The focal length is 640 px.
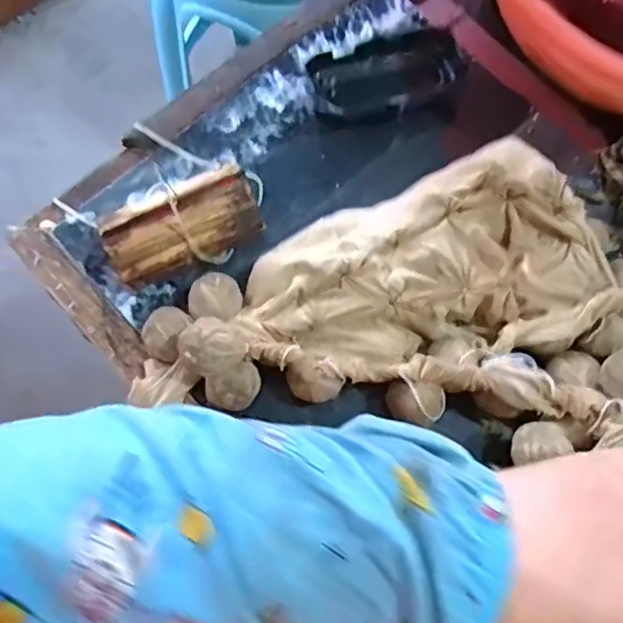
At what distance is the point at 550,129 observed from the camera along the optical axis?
1.486ft

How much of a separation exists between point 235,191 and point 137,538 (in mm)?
232

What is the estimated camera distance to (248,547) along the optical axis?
0.219 metres

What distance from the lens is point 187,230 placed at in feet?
1.288

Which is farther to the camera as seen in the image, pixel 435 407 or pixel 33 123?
pixel 33 123

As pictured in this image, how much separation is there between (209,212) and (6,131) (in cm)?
100.0

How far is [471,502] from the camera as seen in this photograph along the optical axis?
0.765 ft

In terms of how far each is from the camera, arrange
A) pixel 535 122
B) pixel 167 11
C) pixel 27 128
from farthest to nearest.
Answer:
pixel 27 128 → pixel 167 11 → pixel 535 122

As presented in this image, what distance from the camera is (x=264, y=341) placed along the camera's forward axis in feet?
1.195

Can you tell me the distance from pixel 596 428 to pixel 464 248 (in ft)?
0.407

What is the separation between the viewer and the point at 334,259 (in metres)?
0.377

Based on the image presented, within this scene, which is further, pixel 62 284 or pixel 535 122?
pixel 535 122

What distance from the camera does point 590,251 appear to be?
1.273ft

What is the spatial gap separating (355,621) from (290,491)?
5.1cm

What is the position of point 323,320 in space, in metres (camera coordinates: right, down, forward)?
(0.007, 0.005, 0.373)

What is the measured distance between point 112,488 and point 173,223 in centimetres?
20.3

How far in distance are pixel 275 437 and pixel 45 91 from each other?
46.61 inches

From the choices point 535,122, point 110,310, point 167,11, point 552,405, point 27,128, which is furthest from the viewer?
point 27,128

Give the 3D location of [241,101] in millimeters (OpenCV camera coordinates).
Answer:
(-50, -150, 458)

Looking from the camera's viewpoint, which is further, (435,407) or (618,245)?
(618,245)

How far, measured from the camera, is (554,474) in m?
0.271

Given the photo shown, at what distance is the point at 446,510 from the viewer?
0.225 m

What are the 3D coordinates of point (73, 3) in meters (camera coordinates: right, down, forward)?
(-0.462, -0.599, 1.243)
